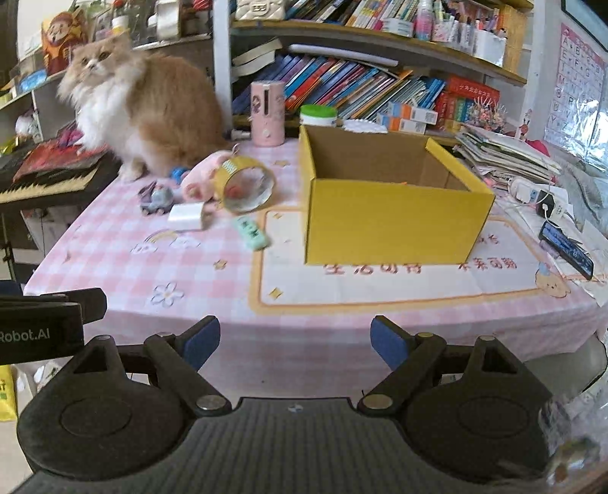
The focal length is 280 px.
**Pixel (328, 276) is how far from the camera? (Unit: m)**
0.346

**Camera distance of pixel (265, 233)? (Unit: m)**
0.405

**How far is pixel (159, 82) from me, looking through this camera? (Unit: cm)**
43.4

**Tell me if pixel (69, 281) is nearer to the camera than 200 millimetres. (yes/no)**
no

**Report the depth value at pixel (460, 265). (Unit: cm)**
36.6

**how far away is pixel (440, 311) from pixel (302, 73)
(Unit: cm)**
72.0

